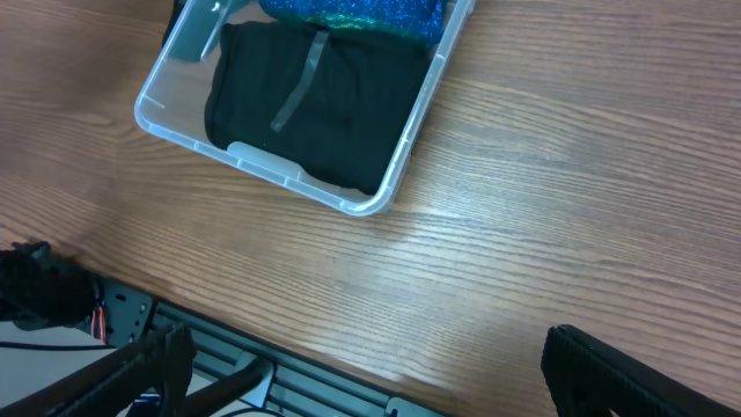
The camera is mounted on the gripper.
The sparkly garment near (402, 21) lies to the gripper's right.
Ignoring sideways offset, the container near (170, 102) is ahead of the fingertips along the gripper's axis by 33 centimetres.
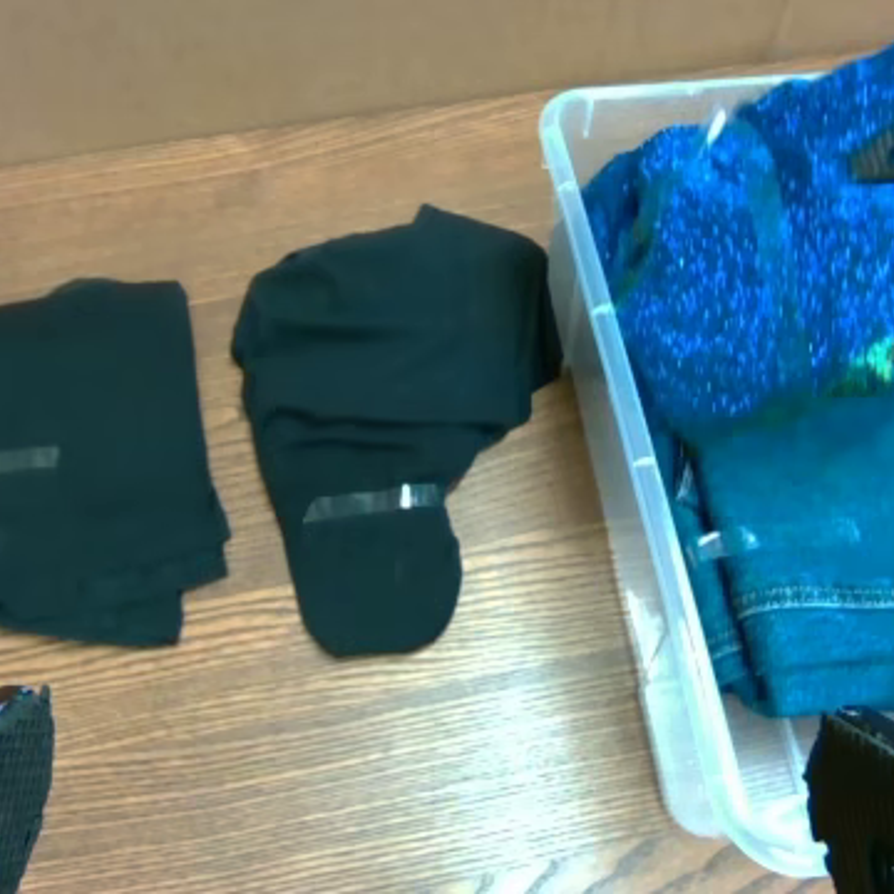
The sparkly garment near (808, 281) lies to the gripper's right.
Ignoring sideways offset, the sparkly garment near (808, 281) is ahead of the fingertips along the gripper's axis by 28 centimetres.
